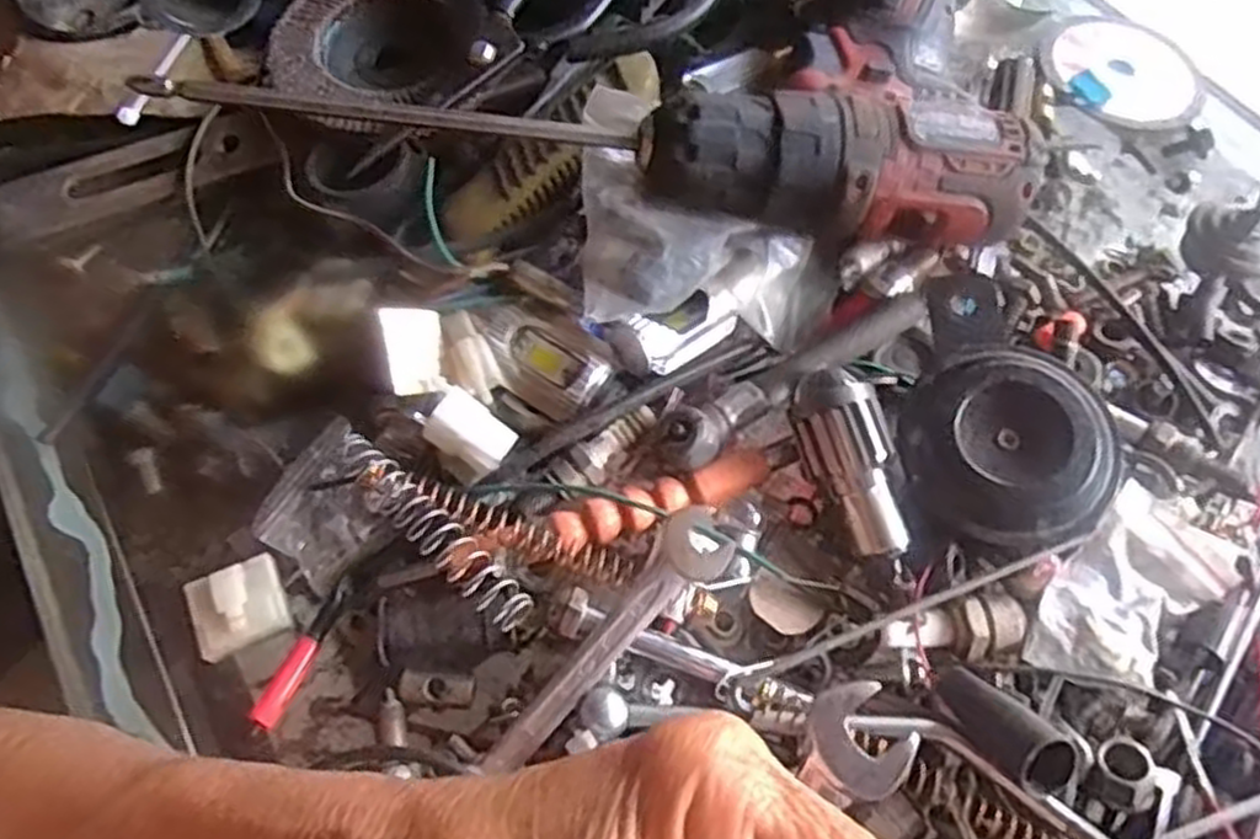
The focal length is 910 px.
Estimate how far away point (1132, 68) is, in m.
0.43
